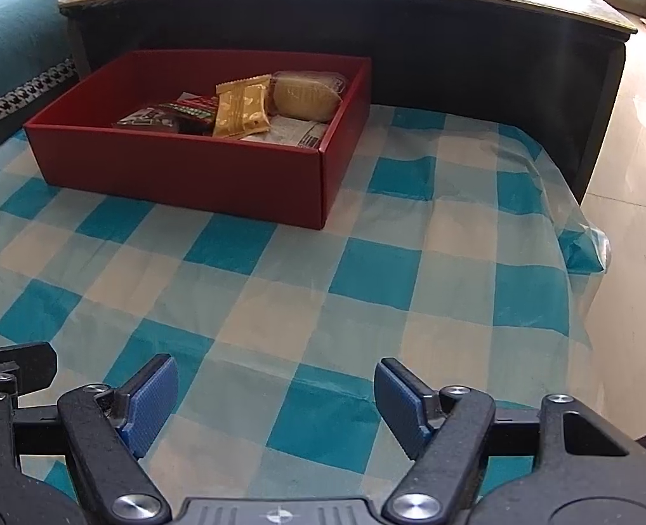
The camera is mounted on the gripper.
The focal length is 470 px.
Of pixel (620, 119) and pixel (292, 185), the shallower in depth is pixel (292, 185).
Of pixel (252, 120) and pixel (367, 336), the shallower in depth is pixel (367, 336).
Of pixel (485, 424) and pixel (22, 270), the shallower in depth is pixel (485, 424).
Pixel (313, 153) has a depth from the camera of 31 cm.
